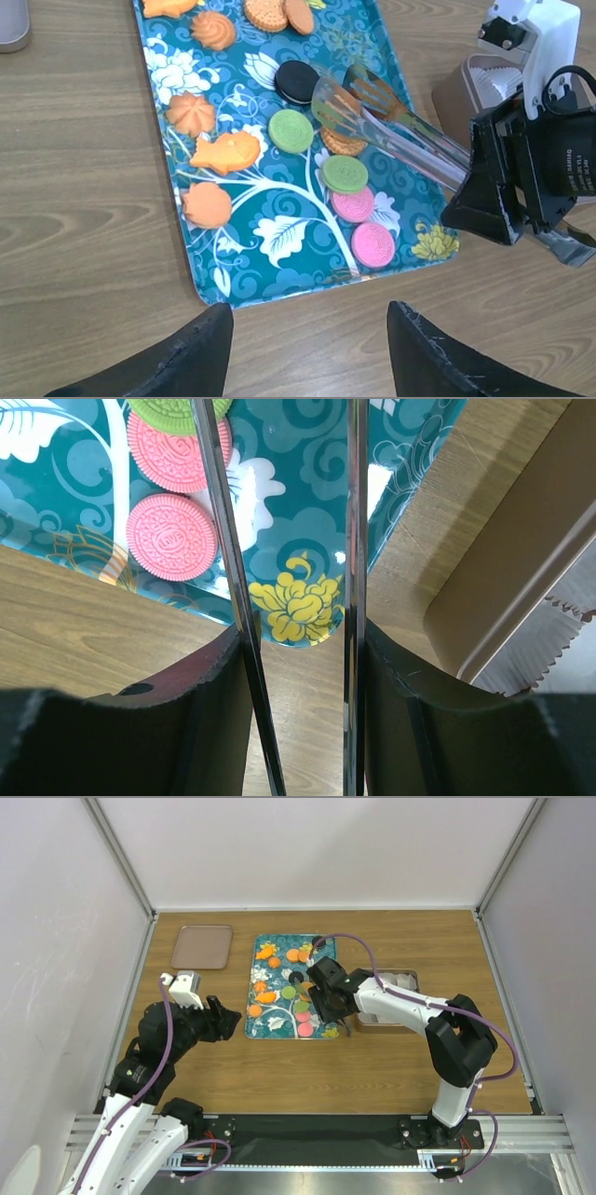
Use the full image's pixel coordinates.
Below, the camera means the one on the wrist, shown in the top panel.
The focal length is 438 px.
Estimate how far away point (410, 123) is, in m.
0.38
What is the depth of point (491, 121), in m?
0.28
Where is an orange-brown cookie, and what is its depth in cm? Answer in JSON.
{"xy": [341, 142], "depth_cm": 42.3}
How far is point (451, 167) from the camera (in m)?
0.36
